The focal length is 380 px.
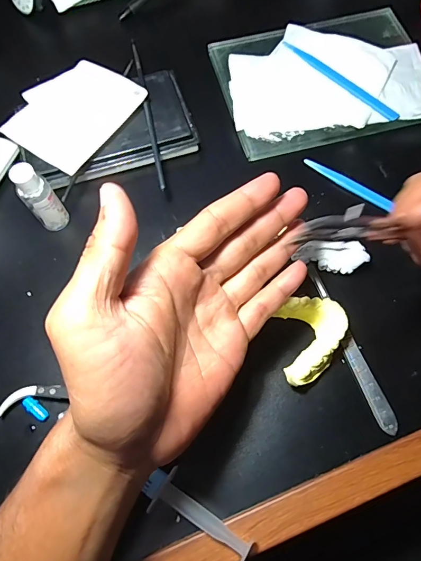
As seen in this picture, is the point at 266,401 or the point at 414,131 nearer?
the point at 266,401

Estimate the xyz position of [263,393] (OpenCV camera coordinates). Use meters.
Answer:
(0.038, 0.081, 0.265)

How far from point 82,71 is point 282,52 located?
0.193 metres

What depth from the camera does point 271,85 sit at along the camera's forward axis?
1.195 ft

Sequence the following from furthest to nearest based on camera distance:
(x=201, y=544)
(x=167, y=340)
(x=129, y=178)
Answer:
1. (x=129, y=178)
2. (x=201, y=544)
3. (x=167, y=340)

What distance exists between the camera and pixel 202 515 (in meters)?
0.224

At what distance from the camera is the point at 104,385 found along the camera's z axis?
14.5cm

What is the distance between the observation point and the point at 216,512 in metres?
0.233

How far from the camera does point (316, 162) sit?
0.341 metres

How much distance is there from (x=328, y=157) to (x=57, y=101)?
252 millimetres

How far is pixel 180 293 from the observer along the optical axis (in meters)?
0.190

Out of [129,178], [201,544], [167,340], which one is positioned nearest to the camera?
[167,340]

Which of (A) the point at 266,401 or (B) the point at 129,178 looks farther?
(B) the point at 129,178

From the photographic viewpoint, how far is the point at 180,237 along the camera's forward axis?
19.5cm

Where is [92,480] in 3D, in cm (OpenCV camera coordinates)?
(-5.2, 8.9, 16.4)

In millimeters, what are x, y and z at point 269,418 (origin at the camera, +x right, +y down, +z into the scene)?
(41, 97, 259)

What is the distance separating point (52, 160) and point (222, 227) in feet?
0.657

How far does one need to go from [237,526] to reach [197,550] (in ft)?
0.091

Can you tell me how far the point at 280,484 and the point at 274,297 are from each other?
127 mm

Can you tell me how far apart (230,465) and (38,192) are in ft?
0.792

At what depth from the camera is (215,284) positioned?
0.213 metres

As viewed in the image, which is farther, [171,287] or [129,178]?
[129,178]

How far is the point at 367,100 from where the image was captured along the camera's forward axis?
351 mm
